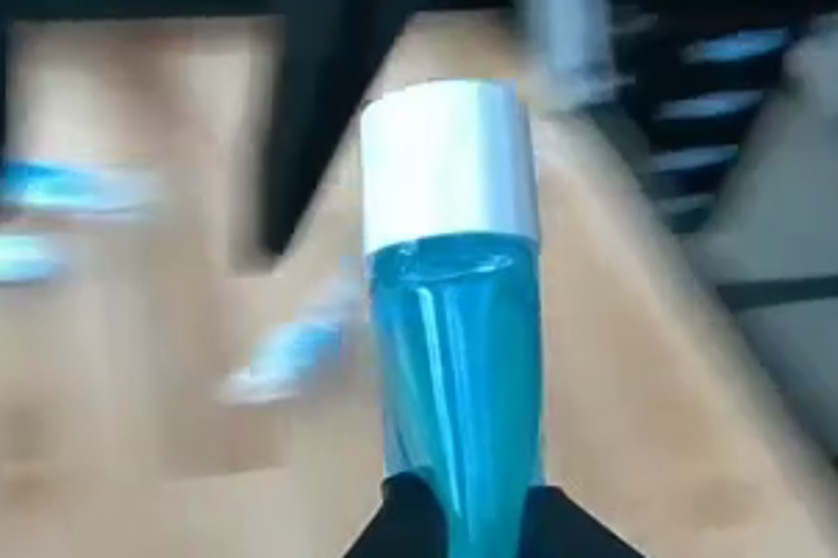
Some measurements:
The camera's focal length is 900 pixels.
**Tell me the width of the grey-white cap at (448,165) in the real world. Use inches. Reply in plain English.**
I'd put it at 0.8in.

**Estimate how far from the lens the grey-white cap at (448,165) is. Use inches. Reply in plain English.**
About 4.3in.

